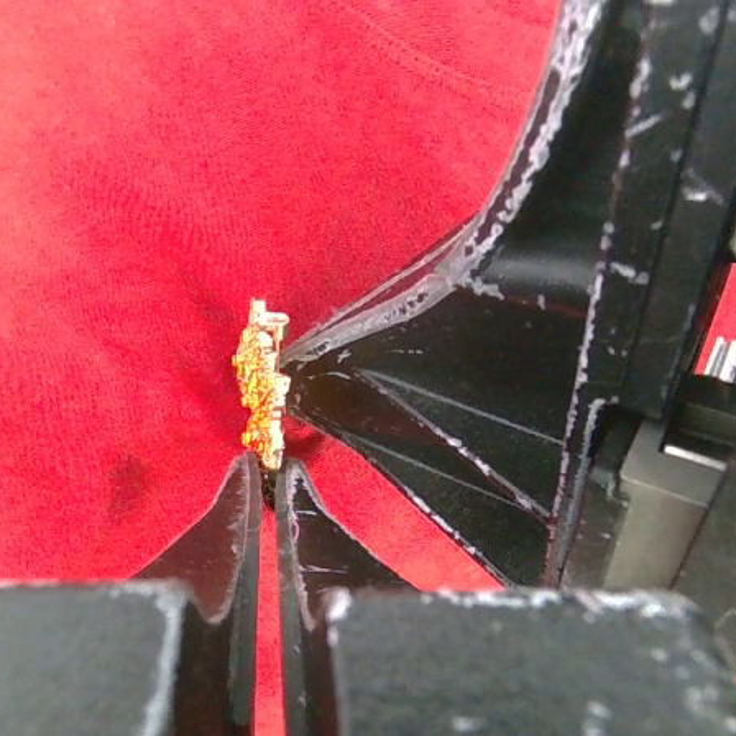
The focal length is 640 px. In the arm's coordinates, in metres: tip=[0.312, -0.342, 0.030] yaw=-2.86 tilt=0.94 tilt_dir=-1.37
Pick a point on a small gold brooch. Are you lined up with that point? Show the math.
Small gold brooch: at (263, 386)
Going straight down, the gripper lands at: (264, 471)
Error right in the picture ≈ -0.001 m
Error up in the picture ≈ 0.020 m
Picture right, in the arm's axes = (cos(yaw), sin(yaw)) = (cos(-2.86), sin(-2.86)) = (-0.961, -0.278)
Picture up, in the arm's axes = (-sin(yaw), cos(yaw)) = (0.278, -0.961)
Move = error right · picture right + error up · picture up = -0.001 · (-0.961, -0.278) + 0.020 · (0.278, -0.961) = (0.007, -0.019) m
Target = tip + move = (0.312, -0.342) + (0.007, -0.019) = (0.319, -0.361) m
Distance to move = √(0.007² + (-0.019)²) = 0.02025 m
Lined up (within 0.02 m)? 0.02025 ≥ 0.02, so no
